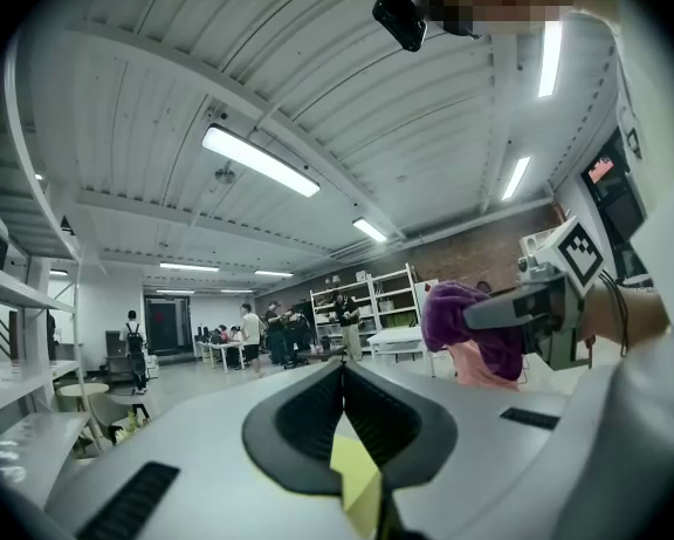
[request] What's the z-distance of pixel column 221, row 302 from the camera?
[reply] 528.8 cm
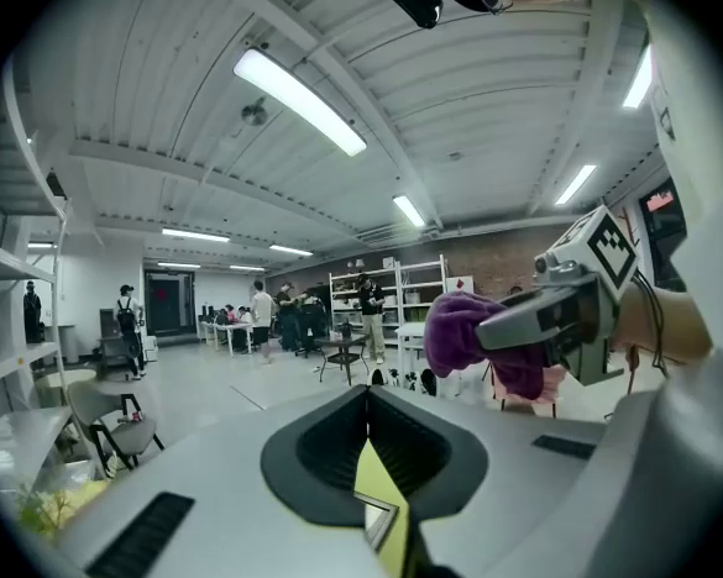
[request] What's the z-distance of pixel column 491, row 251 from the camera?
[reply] 373.6 cm
